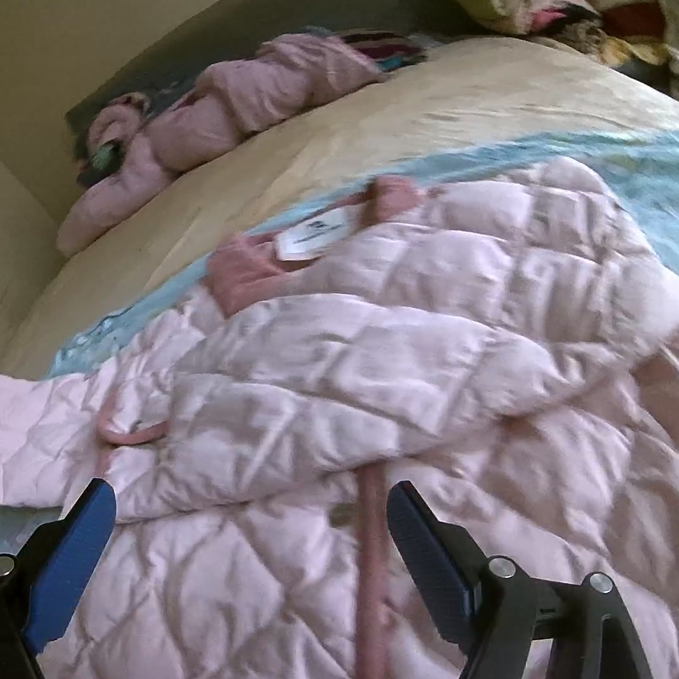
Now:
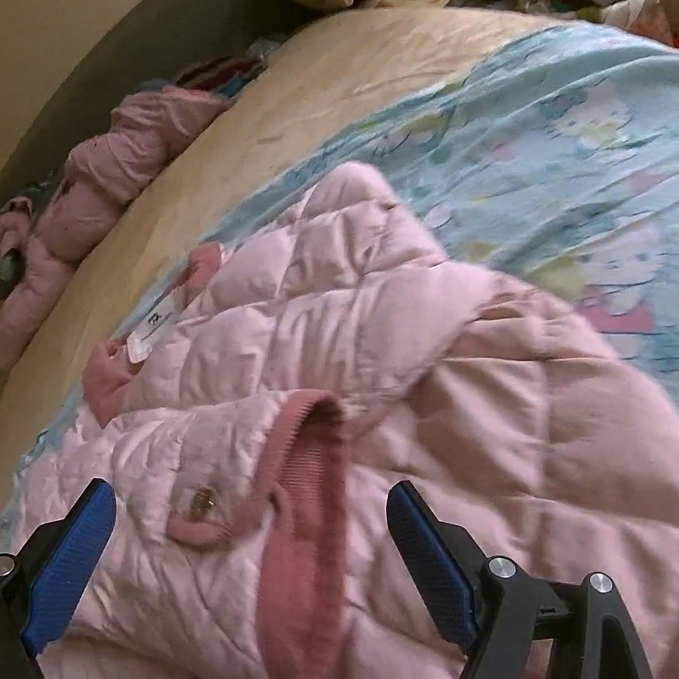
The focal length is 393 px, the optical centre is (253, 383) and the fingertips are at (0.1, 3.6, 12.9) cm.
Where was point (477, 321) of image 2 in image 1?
out of view
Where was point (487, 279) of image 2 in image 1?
out of view
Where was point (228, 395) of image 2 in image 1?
[455, 310]
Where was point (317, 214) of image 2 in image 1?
[552, 186]
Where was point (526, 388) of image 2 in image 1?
out of view
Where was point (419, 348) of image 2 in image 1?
[664, 324]
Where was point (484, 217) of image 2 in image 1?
[674, 255]
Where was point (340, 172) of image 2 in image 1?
[567, 162]
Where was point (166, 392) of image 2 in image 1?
[366, 281]
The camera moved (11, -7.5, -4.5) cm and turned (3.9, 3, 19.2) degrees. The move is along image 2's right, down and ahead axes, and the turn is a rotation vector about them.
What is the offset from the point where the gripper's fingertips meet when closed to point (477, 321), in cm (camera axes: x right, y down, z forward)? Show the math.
Same point in image 1: out of view, so can't triangulate
Depth ≈ 17.6 cm
Right of the camera ≈ 11.5 cm
Down from the camera ≈ -3.2 cm
From the fingertips = (right, down, depth) − fingertips = (11.5, -3.2, 17.6) − (0.1, 3.6, 12.9) = (11.4, -6.8, 4.7) cm
Would the fingertips close on that exact spot? no
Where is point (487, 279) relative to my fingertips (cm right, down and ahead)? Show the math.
Same point in image 1: out of view, so can't triangulate
Depth ≈ 17.9 cm
Right of the camera ≈ 12.7 cm
Down from the camera ≈ -5.6 cm
From the fingertips = (right, down, depth) − fingertips = (12.7, -5.6, 17.9) − (0.1, 3.6, 12.9) = (12.6, -9.2, 5.0) cm
Would the fingertips close on that exact spot? no
